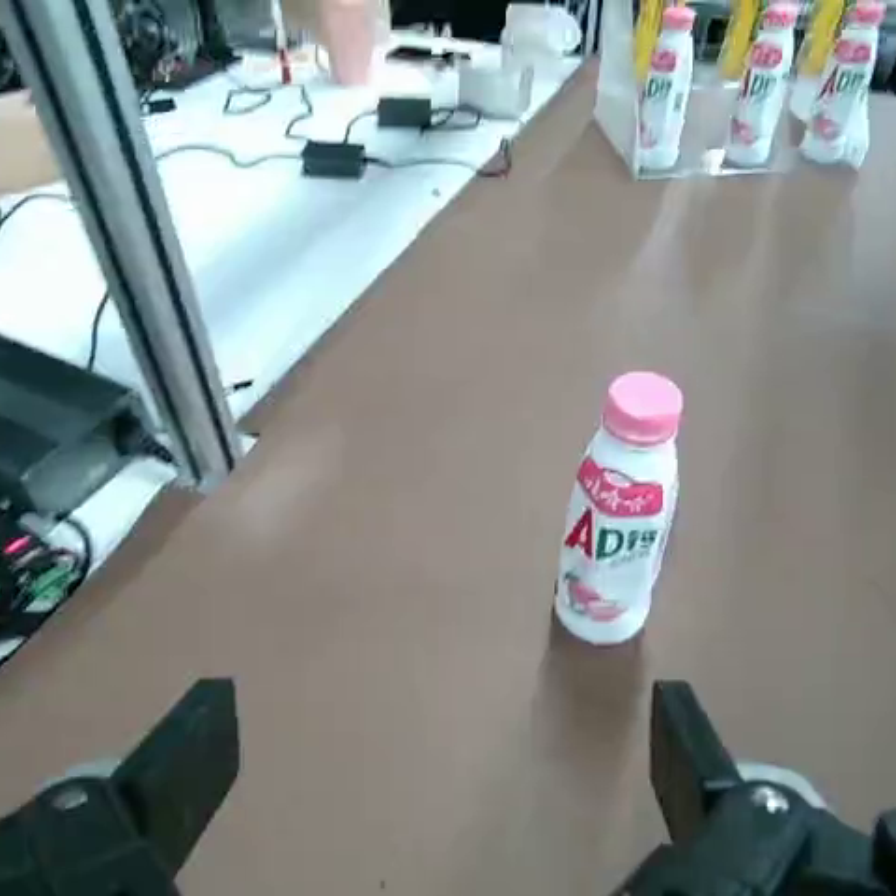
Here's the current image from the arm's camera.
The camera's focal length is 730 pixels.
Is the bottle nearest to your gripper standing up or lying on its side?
Standing upright
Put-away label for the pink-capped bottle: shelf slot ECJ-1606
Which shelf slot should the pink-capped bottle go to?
Slot ECJ-1606
How far am I from the drink bottle near 613,551, measured at the fingertips?
The fingertips are 11.1 in from the drink bottle near 613,551.
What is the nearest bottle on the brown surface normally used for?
Holding a drink
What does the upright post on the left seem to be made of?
It seems to be made of metal, probably aluminium.
